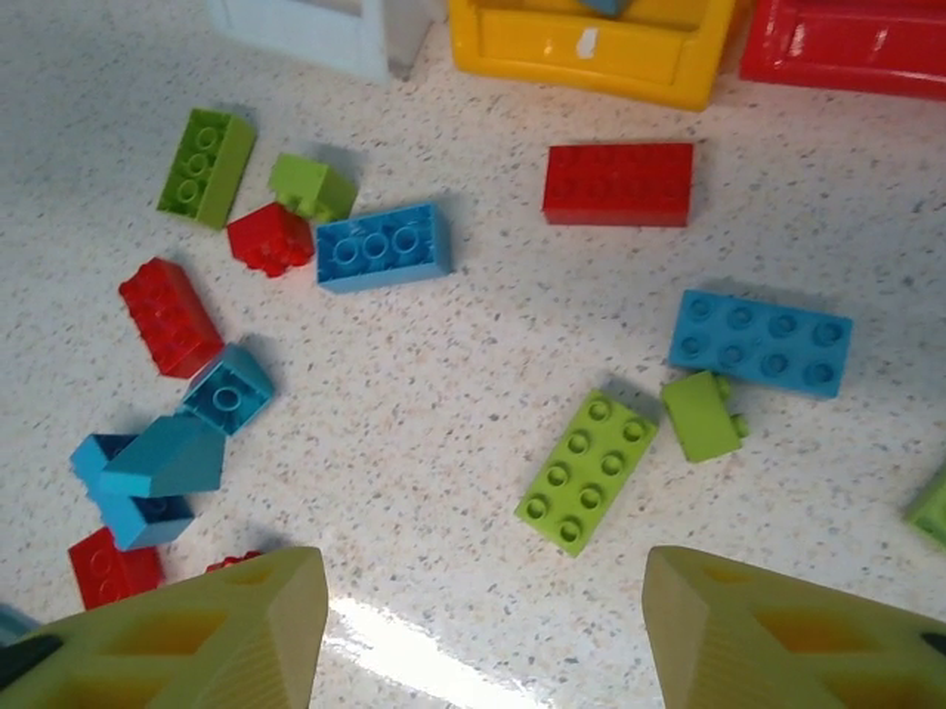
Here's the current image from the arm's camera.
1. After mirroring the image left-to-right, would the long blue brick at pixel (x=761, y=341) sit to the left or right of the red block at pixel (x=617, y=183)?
left
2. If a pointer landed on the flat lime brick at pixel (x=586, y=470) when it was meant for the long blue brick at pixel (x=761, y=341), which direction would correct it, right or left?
right
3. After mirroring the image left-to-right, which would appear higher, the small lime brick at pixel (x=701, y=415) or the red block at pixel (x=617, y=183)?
the red block
